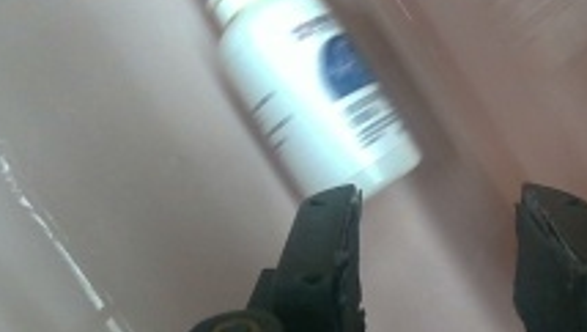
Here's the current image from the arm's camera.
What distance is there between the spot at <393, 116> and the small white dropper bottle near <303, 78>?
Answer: about 2.7 cm
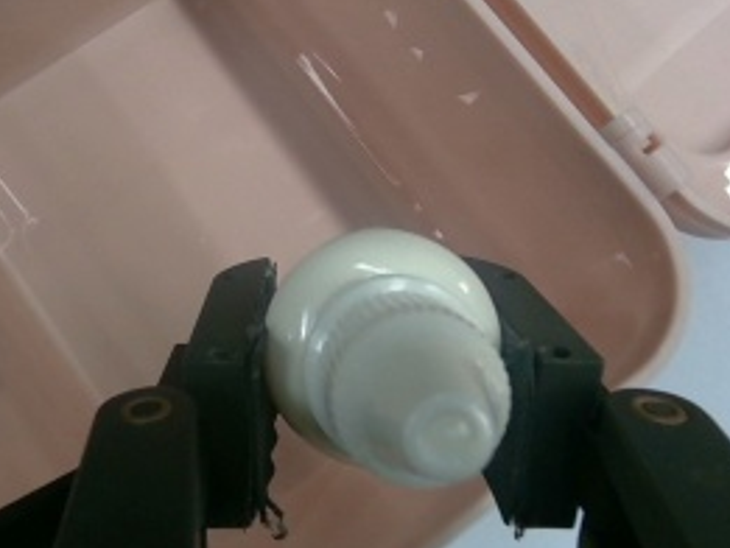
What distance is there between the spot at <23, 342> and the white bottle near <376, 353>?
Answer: about 18.8 cm
